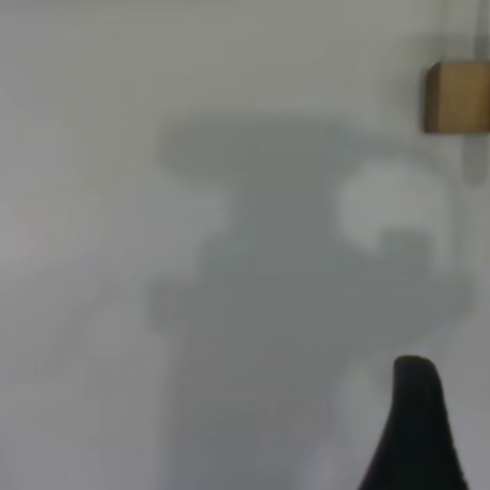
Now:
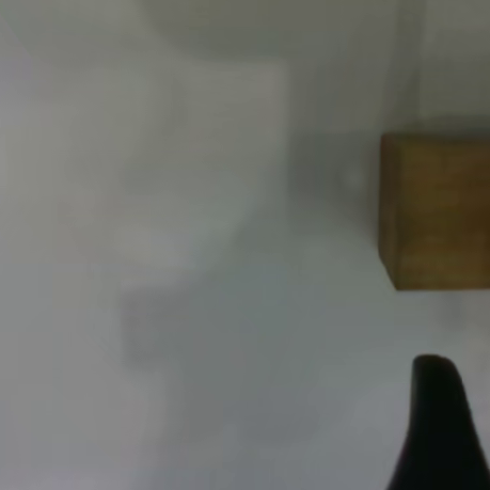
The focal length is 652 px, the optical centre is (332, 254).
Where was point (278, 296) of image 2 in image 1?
[369, 172]
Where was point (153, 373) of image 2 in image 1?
[301, 214]
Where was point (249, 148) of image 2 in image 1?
[358, 92]
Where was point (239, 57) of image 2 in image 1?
[356, 46]
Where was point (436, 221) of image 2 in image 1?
[456, 109]
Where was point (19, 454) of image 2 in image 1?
[225, 259]
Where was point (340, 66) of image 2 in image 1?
[405, 52]
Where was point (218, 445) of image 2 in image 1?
[333, 260]
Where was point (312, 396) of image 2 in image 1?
[386, 232]
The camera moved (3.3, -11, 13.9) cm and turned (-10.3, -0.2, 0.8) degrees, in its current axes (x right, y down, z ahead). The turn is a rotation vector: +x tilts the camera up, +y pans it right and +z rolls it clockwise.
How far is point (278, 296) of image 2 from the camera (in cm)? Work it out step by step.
In image 1: (369, 172)
Lens distortion: small
Without the rotation = (369, 172) rotated by (10.3, 0.2, -0.8) degrees = (371, 48)
Parallax in y = 48 - 296 = -248 px
Pixels from centre = 48 - 254 = -206 px
Depth = (focal length * move down - pixels from centre * move ahead) / parallax = (652 * (-11) - (-206) * 13.9) / (-248) = (-7172 - (-2863.4)) / (-248) = -4308.6 / (-248) = 17.4 cm
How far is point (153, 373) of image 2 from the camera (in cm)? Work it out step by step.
In image 1: (301, 214)
Lens distortion: small
Without the rotation = (301, 214) rotated by (10.3, 0.2, -0.8) degrees = (301, 94)
Parallax in y = 94 - 373 = -279 px
Pixels from centre = 94 - 254 = -160 px
Depth = (focal length * move down - pixels from centre * move ahead) / parallax = (652 * (-11) - (-160) * 13.9) / (-279) = (-7172 - (-2224)) / (-279) = -4948 / (-279) = 17.7 cm
